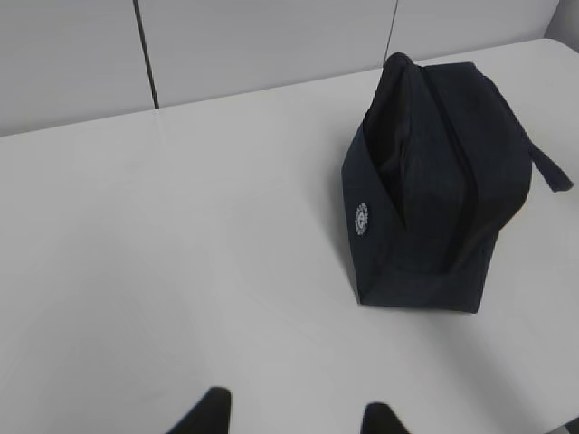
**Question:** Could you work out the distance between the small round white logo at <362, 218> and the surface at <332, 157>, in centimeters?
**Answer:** About 15.2 centimeters.

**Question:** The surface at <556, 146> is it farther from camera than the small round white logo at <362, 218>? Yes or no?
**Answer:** Yes.

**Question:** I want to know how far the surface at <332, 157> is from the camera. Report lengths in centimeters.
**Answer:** About 55.0 centimeters.

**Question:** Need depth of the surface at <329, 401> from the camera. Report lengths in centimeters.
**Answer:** About 36.6 centimeters.

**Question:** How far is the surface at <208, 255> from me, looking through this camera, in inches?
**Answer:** About 17.9 inches.

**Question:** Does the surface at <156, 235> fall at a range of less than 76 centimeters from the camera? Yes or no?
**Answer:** Yes.

